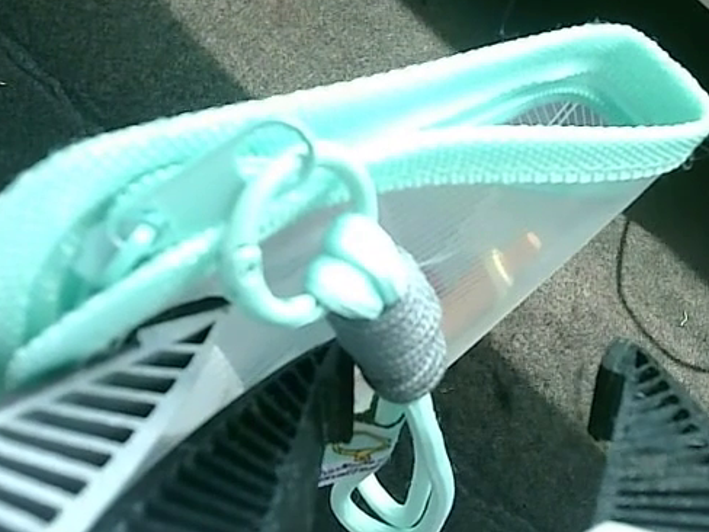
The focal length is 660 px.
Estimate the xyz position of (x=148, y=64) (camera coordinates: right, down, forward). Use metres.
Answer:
(-0.098, -0.097, 0.319)

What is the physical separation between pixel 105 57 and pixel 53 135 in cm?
4.5

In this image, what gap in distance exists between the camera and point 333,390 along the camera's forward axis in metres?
0.122

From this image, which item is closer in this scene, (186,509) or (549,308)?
(186,509)

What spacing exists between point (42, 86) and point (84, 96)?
0.019 m

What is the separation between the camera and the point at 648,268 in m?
0.336

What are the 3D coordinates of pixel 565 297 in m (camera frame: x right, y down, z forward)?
(0.106, 0.016, 0.327)

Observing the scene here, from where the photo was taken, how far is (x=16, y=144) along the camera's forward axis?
0.305 m

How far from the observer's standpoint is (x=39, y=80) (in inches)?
12.30

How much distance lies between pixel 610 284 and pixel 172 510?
0.290 m

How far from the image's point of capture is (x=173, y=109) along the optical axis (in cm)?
31.5

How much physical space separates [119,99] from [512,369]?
22.5cm

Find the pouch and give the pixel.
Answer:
[533,96]

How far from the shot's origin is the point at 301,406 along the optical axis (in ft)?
0.364

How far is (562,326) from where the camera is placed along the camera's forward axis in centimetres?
32.3

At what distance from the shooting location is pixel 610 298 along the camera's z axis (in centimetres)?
33.0

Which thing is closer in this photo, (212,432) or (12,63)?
(212,432)

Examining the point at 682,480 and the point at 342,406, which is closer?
the point at 682,480

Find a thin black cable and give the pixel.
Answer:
[705, 369]
